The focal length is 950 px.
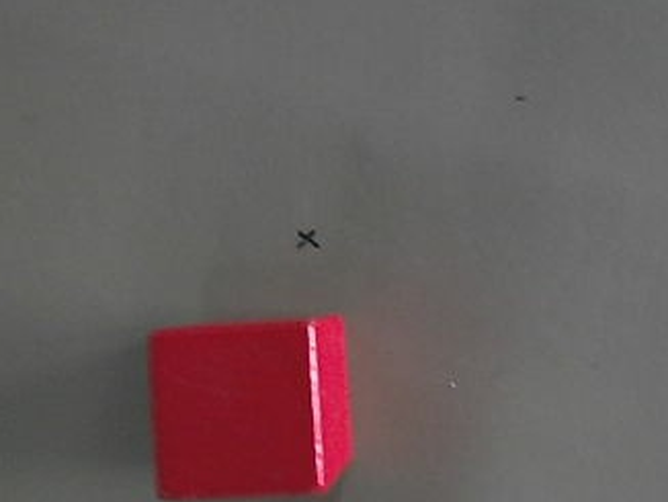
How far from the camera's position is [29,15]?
34.1 cm

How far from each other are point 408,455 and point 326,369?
5.2cm

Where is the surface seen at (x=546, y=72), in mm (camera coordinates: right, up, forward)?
(70, 59, 310)

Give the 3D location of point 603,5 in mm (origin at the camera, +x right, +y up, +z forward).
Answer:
(88, 81, 307)

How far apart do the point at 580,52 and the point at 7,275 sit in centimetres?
20.8

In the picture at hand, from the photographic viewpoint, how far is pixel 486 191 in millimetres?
313

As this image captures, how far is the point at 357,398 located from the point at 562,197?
96 mm

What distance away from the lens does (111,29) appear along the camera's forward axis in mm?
336

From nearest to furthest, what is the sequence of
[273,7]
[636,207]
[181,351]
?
[181,351]
[636,207]
[273,7]

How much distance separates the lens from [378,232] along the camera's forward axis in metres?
0.32

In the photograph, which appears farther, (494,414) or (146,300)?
(146,300)

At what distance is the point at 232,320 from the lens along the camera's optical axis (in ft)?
1.08

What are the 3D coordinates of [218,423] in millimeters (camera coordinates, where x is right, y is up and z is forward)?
(-33, -50, 279)

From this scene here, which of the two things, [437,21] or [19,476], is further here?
[19,476]

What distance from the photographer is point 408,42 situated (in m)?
0.32

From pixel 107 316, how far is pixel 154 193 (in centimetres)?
4.5

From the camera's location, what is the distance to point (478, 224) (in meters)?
0.31

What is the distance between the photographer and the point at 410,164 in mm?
318

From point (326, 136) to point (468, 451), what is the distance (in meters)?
0.12

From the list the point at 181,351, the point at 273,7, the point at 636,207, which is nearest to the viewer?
the point at 181,351

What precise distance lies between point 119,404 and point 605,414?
16.5 centimetres

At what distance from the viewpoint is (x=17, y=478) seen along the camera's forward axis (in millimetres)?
340
